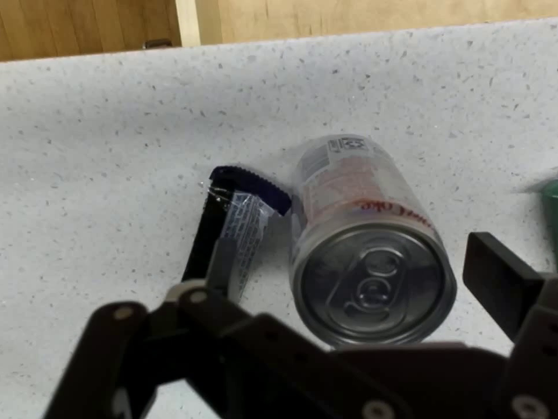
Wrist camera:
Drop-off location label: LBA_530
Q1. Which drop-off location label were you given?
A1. The drop-off location label is LBA_530.

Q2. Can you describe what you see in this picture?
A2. Your dark gripper is over a speckled pale counter holding a silver Diet Coke can and a dark-wrapped snack bar, with wood visible along the top edge and part of a green object at the right.

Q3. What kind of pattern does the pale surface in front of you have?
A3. It is covered in small, scattered dark and grey specks.

Q4. Checking: how far is the can @ 370,241 from my camera right now? No need to be exact.
A4. around 140 millimeters

